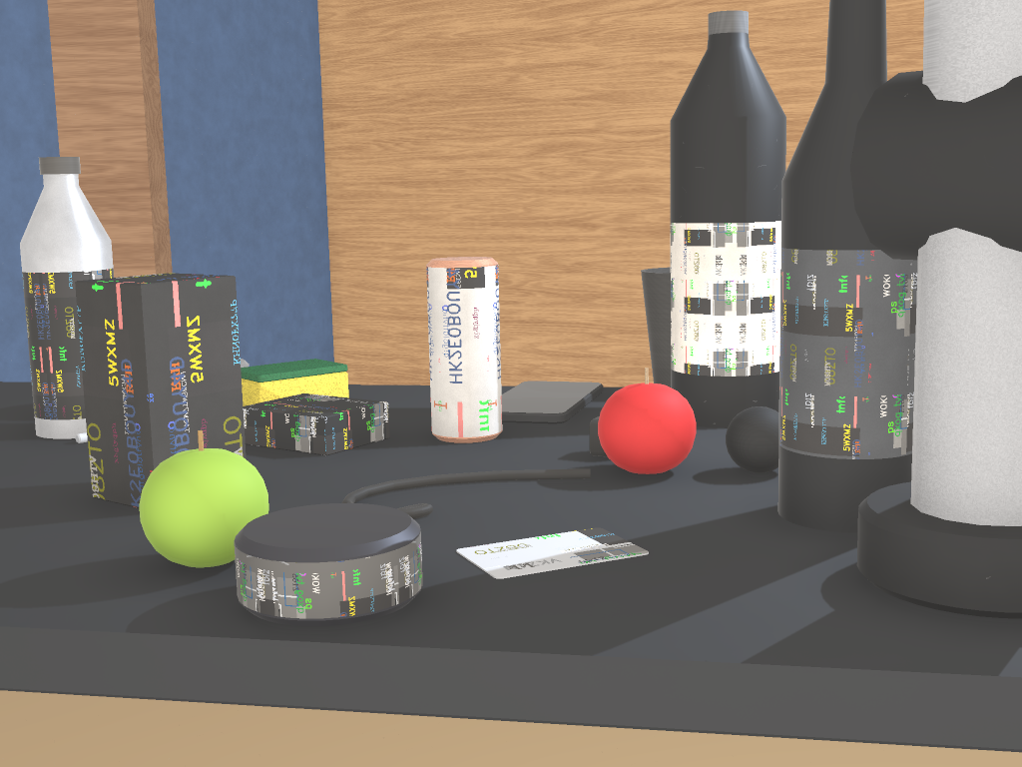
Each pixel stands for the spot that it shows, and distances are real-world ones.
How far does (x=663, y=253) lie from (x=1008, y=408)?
11.203 feet

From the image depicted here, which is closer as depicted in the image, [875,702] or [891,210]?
[875,702]

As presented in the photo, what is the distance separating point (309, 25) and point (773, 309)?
377.5 centimetres

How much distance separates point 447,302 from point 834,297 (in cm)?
33.0

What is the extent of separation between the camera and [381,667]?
20.32 inches

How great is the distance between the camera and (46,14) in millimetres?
3434

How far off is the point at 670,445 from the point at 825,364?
0.490 ft

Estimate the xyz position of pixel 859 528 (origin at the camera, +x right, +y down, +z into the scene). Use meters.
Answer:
(0.164, 0.068, 0.586)

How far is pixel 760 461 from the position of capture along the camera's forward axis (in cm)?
78.4

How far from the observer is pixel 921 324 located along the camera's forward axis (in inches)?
22.19

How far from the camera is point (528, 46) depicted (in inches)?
159.14

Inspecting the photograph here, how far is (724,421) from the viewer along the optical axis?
37.29 inches

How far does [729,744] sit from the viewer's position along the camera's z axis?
6.022ft

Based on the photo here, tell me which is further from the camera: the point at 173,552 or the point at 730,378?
the point at 730,378

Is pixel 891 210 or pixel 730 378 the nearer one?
pixel 891 210

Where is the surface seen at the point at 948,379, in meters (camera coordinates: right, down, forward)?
(0.193, -0.002, 0.548)

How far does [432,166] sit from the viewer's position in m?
4.294

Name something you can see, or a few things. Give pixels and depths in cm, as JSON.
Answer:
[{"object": "card", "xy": [550, 552], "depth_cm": 63.7}, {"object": "bottle", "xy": [727, 231], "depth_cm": 92.4}]
